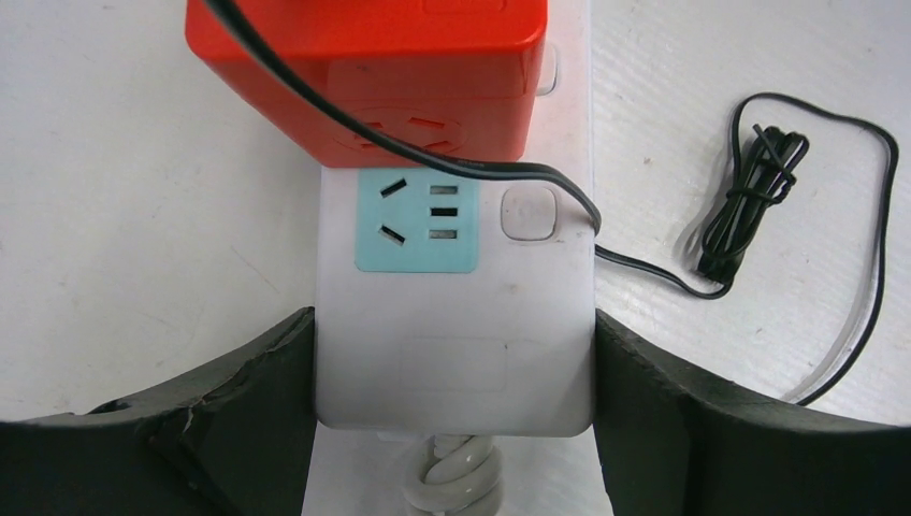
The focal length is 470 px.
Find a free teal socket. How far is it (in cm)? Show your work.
Position in the image: (417, 220)
Edge pixels: (356, 219), (478, 221)
Span in pixels = sqrt((478 - 356)**2 + (221 - 219)**2) = 122 px
Actual span ~ 3.2 cm
Distance from the camera = focal length * actual span / span in pixels = 470 * 3.2 / 122 = 12.3 cm
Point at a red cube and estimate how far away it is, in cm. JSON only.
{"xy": [365, 75], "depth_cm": 7.7}
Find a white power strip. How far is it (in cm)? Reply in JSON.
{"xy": [537, 280], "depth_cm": 12.1}
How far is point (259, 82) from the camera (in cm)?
7.9
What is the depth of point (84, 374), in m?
0.17
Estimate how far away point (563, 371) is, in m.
0.12
